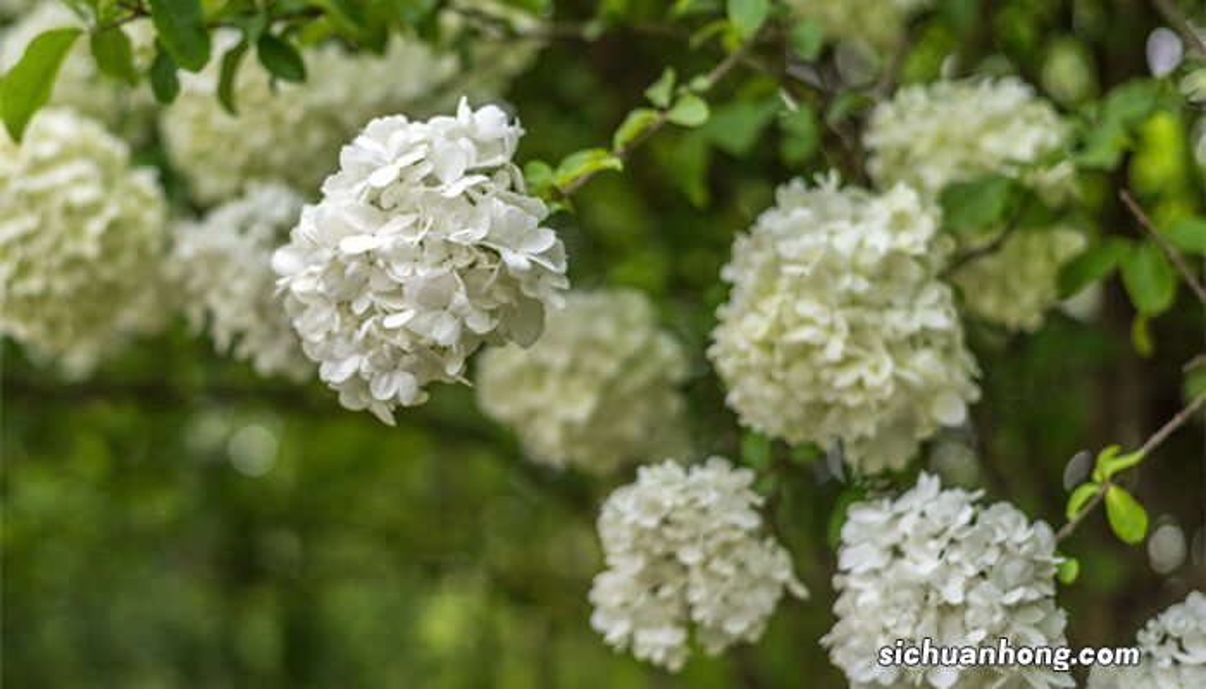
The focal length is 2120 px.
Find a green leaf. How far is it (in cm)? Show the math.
Location: (979, 202)
Edge pixels: (943, 211), (1022, 192)
Apparent size = √((1022 - 943)² + (211 - 192)²) = 81 px
Actual size ≈ 4.0 cm
Distance = focal length · actual size / apparent size = 2120 · 4.0 / 81 = 104.7 cm
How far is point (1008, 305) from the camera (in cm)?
109.4
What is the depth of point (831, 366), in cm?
96.8
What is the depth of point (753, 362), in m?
0.98
